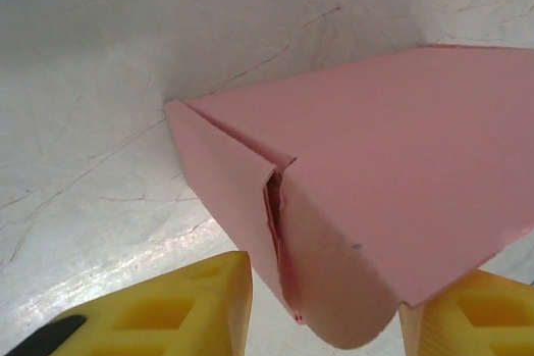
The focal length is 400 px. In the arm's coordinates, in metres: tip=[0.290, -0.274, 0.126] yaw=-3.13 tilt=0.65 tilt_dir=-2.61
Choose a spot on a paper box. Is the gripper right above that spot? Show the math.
Paper box: pixel (370, 181)
Spot straight below the gripper: (323, 273)
Error right in the picture ≈ 0.006 m
Error up in the picture ≈ 0.023 m
Picture right, in the arm's axes = (cos(yaw), sin(yaw)) = (cos(-3.13), sin(-3.13)) = (-1.000, -0.012)
Picture up, in the arm's axes = (-sin(yaw), cos(yaw)) = (0.012, -1.000)
Move = error right * picture right + error up * picture up = 0.006 * (-1.000, -0.012) + 0.023 * (0.012, -1.000) = (-0.006, -0.023) m
Target = tip + move = (0.290, -0.274) + (-0.006, -0.023) = (0.284, -0.297) m
Length of the move = sqrt((-0.006)^2 + (-0.023)^2) = 0.024 m
Lined up (within 0.02 m)? 0.024 >= 0.02, so no
